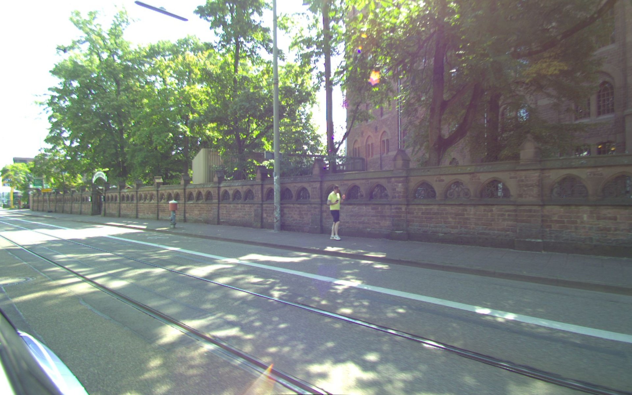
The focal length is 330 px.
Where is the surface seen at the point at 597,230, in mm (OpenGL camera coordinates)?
(6475, -745, -7426)

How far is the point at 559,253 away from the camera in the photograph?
24.6ft

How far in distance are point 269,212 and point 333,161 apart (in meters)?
3.76

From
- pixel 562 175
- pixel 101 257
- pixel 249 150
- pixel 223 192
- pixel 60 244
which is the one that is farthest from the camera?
pixel 249 150

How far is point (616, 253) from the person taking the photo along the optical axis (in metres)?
7.13

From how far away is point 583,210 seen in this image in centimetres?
759

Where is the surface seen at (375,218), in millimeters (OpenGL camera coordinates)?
(2185, -719, -11116)

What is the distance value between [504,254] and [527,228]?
107 cm

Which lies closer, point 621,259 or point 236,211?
point 621,259

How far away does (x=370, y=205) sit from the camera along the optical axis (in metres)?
11.2

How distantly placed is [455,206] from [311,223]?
17.7 ft

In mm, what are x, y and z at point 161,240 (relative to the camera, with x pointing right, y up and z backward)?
(-5692, -1622, -12456)

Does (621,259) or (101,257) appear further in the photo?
(101,257)

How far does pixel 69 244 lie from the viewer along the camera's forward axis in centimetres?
1113

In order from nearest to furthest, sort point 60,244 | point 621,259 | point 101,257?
point 621,259 < point 101,257 < point 60,244

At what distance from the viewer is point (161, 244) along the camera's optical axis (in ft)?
36.0

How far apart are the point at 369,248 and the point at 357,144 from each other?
31927 millimetres

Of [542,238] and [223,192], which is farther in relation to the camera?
[223,192]

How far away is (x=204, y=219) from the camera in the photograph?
18050 millimetres

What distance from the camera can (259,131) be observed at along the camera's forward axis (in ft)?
64.9

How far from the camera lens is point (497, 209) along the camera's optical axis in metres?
8.71

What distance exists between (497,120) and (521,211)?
9.94 metres

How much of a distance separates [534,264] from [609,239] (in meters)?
2.09
